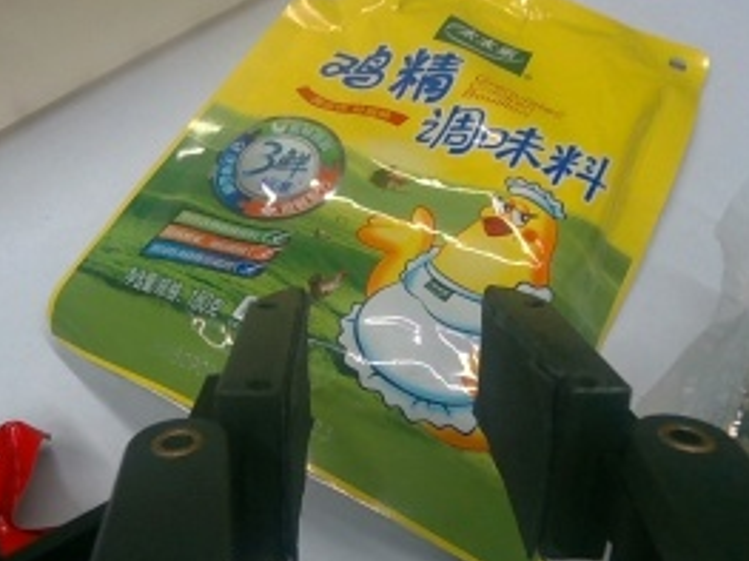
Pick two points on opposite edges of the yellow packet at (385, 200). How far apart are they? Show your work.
True size ~ 14.3 cm
Opposite edges: (210, 105), (610, 322)
Apparent size = sqrt((610 - 210)**2 + (322 - 105)**2) = 455 px
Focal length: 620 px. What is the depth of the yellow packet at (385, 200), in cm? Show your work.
Distance from the camera = focal length * true size / apparent size = 620 * 14.3 / 455 = 19.5 cm
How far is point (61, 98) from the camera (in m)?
0.231
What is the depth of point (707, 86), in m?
0.222
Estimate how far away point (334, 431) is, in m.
0.142
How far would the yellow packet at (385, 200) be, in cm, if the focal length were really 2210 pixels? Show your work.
Distance from the camera = focal length * true size / apparent size = 2210 * 14.3 / 455 = 69.5 cm
